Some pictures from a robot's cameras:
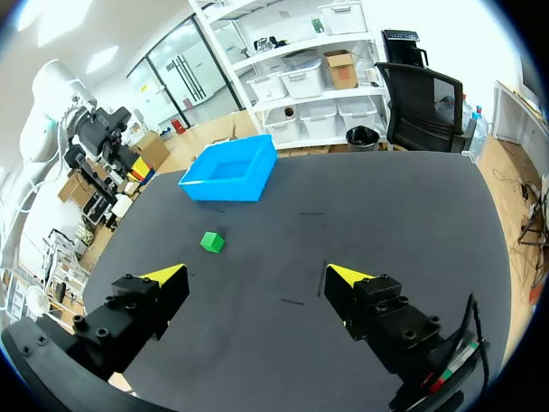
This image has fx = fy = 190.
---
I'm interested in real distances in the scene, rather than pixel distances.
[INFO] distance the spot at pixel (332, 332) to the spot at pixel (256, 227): 24 cm.
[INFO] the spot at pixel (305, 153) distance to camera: 162 cm.
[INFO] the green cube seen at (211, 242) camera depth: 34 cm.
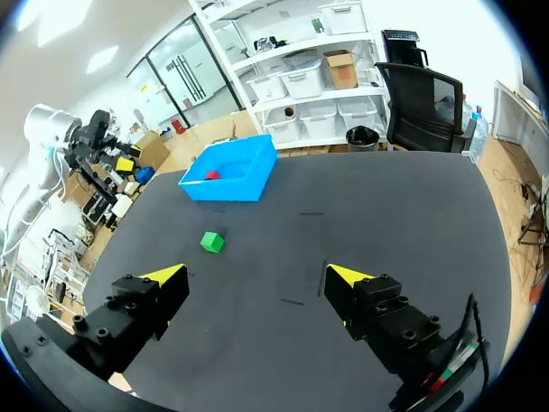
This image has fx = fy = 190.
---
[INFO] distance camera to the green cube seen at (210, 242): 34 cm.
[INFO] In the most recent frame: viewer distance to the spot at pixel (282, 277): 28 cm.
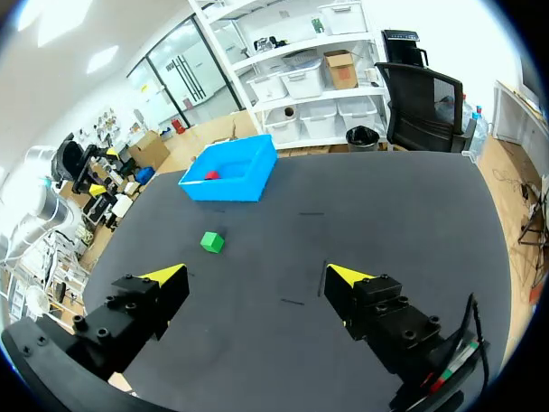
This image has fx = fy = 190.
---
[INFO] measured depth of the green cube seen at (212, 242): 34 cm.
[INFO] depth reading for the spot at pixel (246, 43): 124 cm.
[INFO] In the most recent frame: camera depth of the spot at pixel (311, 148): 162 cm.
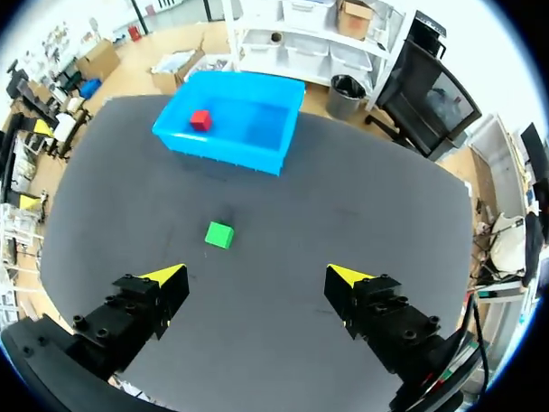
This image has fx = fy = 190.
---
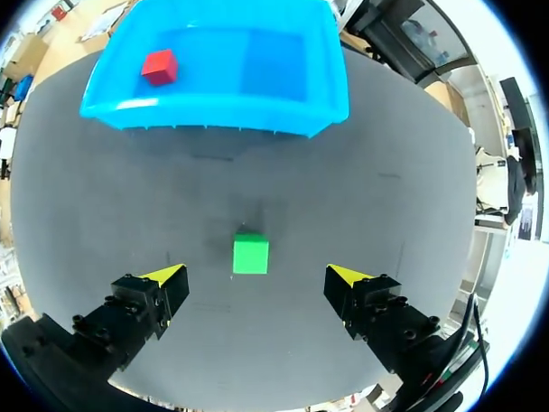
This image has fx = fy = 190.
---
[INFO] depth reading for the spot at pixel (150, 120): 14 cm.
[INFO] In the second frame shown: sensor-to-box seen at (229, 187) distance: 40 cm.
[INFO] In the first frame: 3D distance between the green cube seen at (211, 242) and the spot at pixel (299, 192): 20 cm.
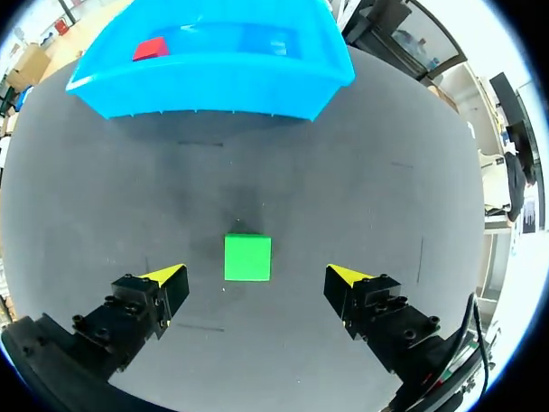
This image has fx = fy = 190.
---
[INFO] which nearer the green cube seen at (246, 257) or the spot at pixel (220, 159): The green cube seen at (246, 257).
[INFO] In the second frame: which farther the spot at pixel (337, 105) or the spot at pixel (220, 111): The spot at pixel (220, 111).
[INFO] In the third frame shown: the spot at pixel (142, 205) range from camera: 63 cm.
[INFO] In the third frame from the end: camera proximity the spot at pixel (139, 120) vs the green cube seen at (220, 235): The green cube seen at (220, 235).
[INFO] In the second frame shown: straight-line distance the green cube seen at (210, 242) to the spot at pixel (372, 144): 121 cm.
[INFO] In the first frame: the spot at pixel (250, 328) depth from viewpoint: 24 cm.
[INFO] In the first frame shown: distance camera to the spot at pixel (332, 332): 20 cm.
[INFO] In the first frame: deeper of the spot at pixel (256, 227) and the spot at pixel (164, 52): The spot at pixel (164, 52).
